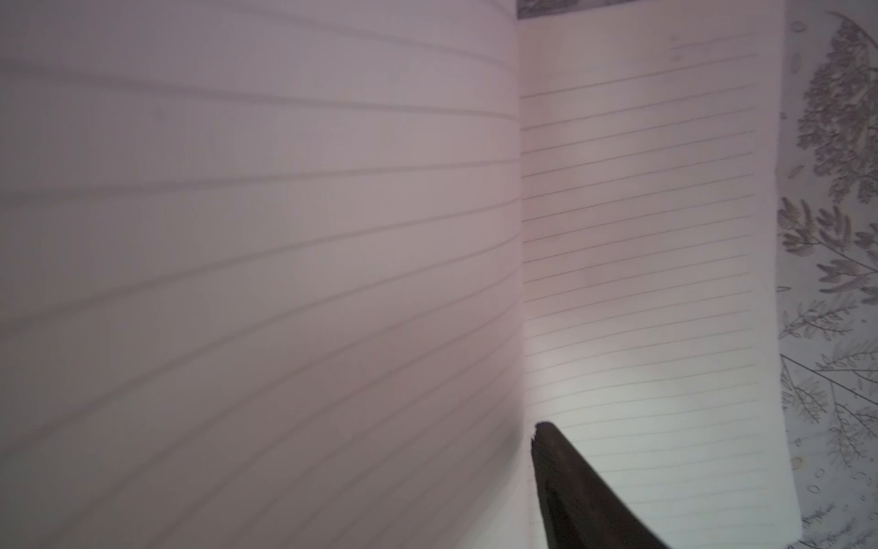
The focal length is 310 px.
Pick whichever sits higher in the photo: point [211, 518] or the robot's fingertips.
the robot's fingertips
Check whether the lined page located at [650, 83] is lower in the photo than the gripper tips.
no
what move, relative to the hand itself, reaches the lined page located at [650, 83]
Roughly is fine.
right 3 inches, then up 4 inches, then forward 3 inches
